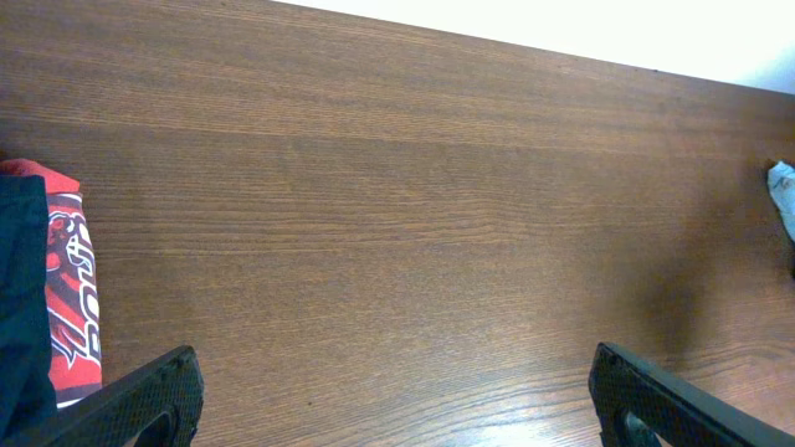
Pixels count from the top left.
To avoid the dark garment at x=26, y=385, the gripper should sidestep right.
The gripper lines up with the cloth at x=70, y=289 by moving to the left.
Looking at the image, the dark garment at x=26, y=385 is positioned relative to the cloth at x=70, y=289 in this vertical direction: down.
